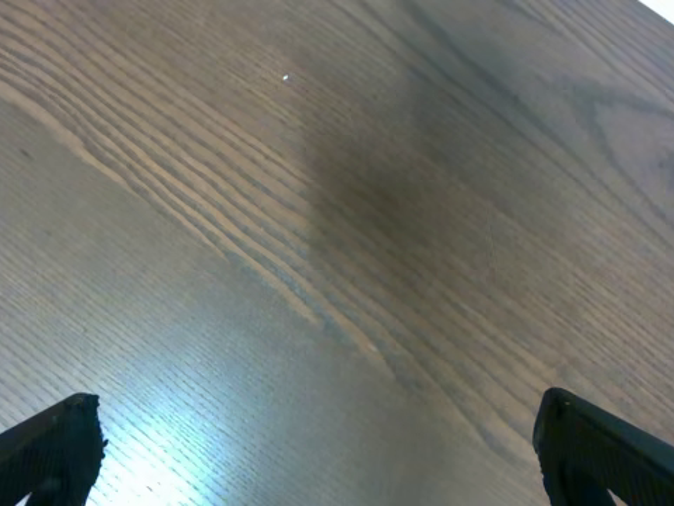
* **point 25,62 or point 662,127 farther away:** Point 662,127.
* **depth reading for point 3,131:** 29.2 centimetres.
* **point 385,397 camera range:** 30.5 centimetres.
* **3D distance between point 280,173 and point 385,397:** 16.7 centimetres.
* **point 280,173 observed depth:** 31.5 centimetres.
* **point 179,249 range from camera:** 29.9 centimetres.
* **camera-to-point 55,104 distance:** 29.9 centimetres.
